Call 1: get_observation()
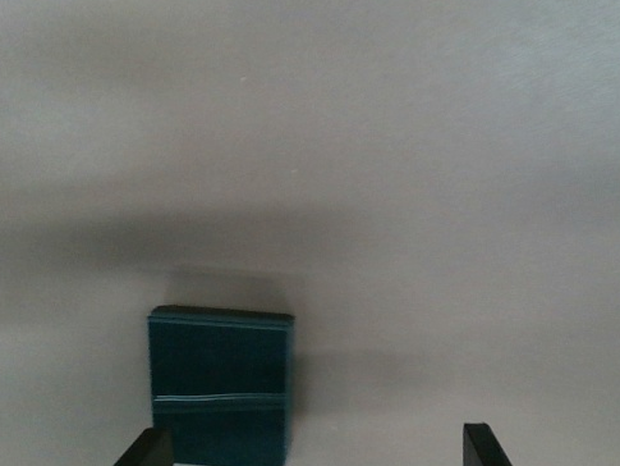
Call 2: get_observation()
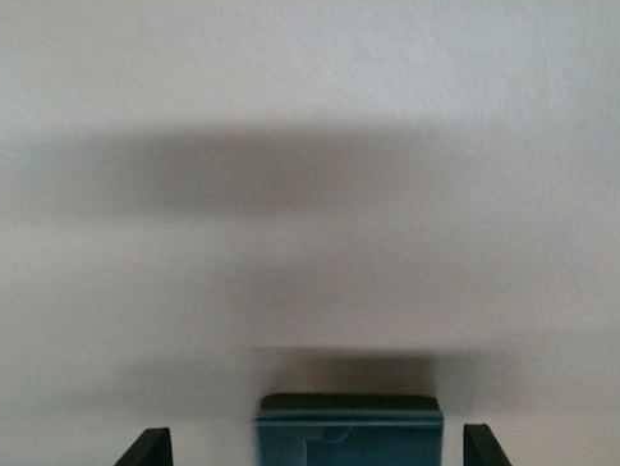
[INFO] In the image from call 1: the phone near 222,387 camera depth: 24.7 centimeters
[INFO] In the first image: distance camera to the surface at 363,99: 23.1 centimeters
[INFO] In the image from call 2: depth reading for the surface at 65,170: 18.2 centimeters
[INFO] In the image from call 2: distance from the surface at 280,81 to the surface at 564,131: 9.8 centimeters
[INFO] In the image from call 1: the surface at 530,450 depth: 24.8 centimeters
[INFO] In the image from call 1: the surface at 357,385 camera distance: 25.6 centimeters
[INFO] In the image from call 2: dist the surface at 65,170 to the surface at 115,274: 4.0 centimeters
